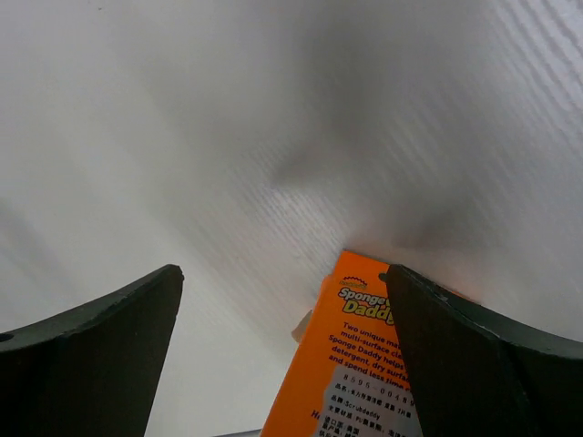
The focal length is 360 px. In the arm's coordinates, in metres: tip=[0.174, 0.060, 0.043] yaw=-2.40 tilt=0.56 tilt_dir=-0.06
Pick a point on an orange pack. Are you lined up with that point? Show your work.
Orange pack: at (364, 365)
Spot straight below the gripper: (310, 234)
Offset right in the image ~ 0.041 m
Offset up in the image ~ -0.019 m
Image right, in the arm's axes = (cos(yaw), sin(yaw)) = (cos(-2.40), sin(-2.40)) = (-0.737, -0.675)
Image up, in the arm's axes = (-sin(yaw), cos(yaw)) = (0.675, -0.737)
Move = offset right * image right + offset up * image up = 0.041 * (-0.737, -0.675) + (-0.019) * (0.675, -0.737) = (-0.043, -0.014) m
Goal = tip + move = (0.174, 0.060) + (-0.043, -0.014) = (0.131, 0.046) m
Distance to move = sqrt((-0.043)**2 + (-0.014)**2) = 0.045 m
Lined up (within 0.02 m)? 0.045 >= 0.02, so no
